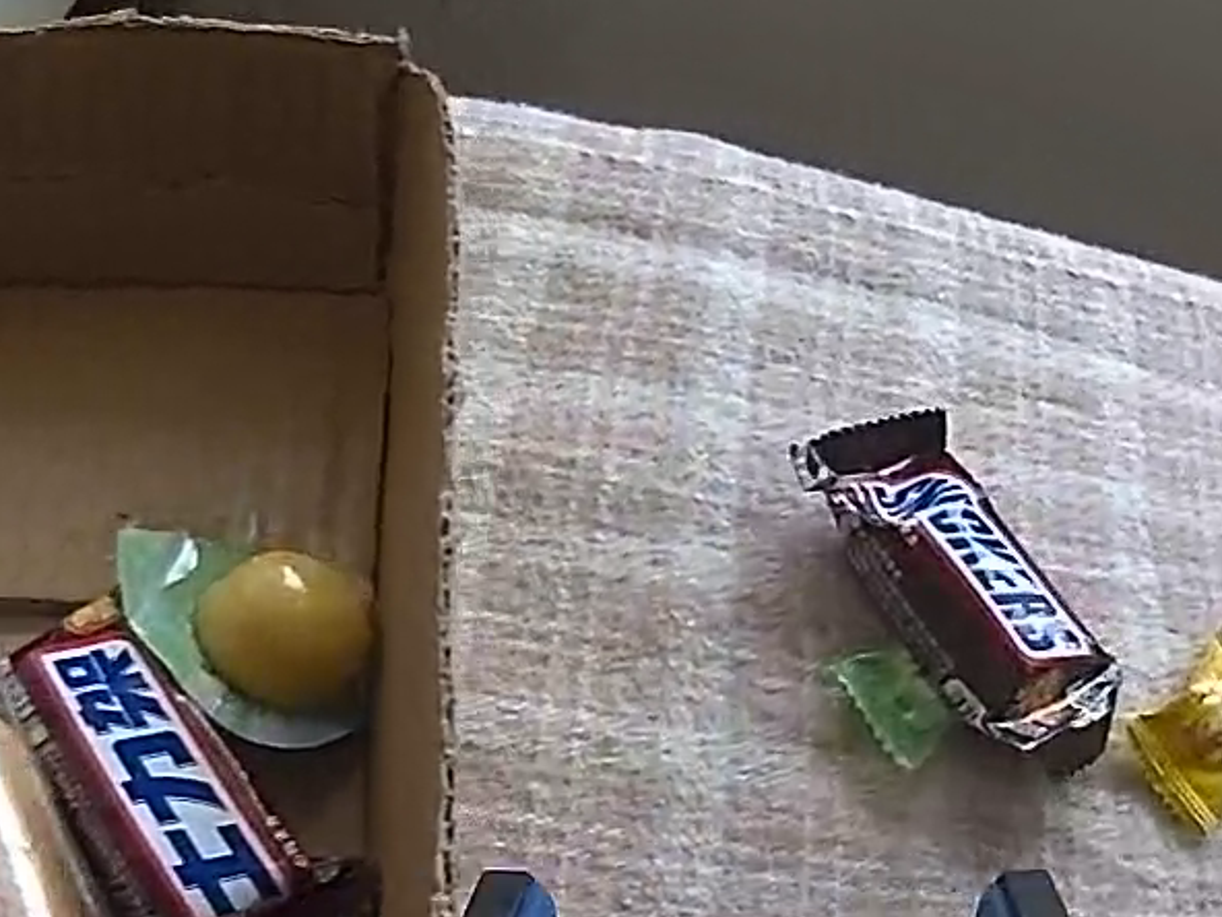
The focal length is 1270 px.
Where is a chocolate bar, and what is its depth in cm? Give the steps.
Pixel: (969, 599)
Edges: (852, 425), (1085, 764)
Span in the image = √((1085 - 852)² + (764 - 425)²) = 411 px
Real span ≈ 8.2 cm
Distance from the camera = focal length · real span / span in the image = 1270 · 8.2 / 411 = 25.3 cm
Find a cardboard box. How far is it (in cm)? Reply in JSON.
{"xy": [108, 273], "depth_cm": 24.0}
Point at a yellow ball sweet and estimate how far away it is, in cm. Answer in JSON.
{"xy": [279, 628], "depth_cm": 19.5}
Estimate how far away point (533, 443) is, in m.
0.254
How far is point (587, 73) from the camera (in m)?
0.699
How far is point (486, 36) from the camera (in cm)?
67.6
